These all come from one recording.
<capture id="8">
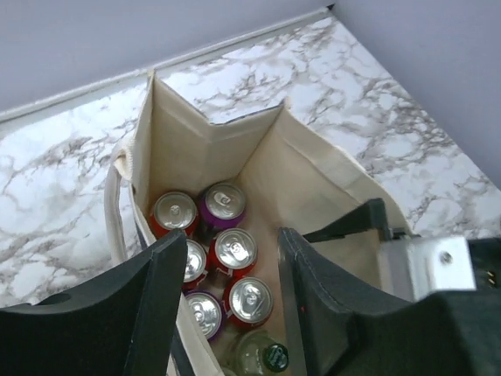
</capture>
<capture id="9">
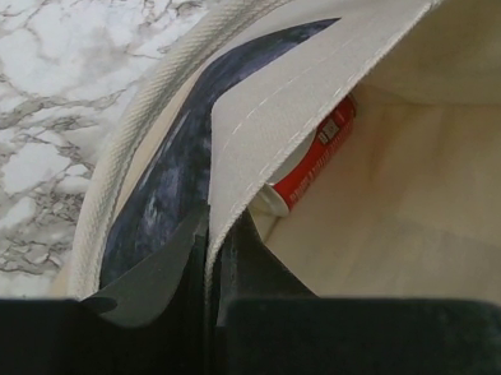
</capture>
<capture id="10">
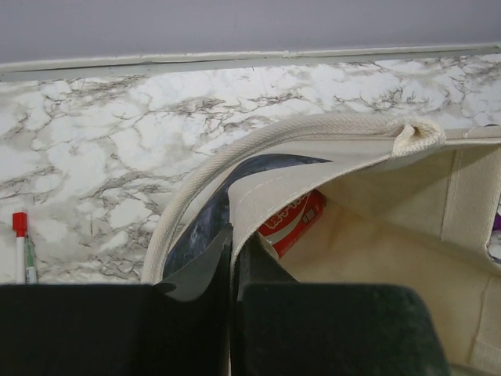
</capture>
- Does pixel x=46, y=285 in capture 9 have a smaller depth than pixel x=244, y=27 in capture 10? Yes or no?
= yes
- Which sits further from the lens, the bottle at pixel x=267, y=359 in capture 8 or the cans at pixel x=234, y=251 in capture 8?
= cans
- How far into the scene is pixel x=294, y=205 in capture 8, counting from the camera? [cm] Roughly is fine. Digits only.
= 38
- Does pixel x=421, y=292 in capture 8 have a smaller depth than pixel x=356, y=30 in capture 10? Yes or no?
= yes
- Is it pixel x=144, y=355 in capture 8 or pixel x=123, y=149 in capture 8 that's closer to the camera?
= pixel x=144, y=355 in capture 8
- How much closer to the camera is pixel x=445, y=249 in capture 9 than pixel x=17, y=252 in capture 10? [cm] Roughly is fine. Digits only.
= 6
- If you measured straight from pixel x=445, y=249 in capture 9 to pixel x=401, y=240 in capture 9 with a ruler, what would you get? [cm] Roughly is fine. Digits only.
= 4
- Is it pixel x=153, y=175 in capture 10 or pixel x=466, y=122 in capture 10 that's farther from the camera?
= pixel x=466, y=122 in capture 10
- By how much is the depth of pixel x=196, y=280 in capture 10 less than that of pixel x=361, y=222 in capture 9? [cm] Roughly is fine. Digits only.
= 32
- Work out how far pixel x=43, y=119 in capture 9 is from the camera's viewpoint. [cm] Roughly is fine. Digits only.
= 44
